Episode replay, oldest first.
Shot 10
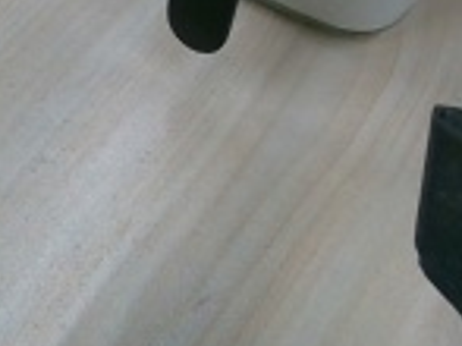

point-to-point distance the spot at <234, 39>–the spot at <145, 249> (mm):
64
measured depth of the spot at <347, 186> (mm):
168
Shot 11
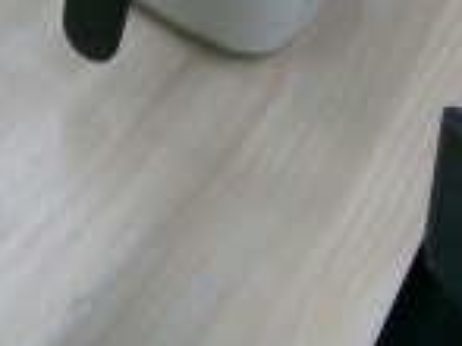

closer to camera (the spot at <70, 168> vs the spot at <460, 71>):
spot at <70, 168>
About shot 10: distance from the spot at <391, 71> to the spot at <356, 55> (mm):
10
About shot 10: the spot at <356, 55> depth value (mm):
187
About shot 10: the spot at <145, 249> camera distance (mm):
154
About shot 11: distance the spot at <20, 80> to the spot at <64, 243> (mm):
48
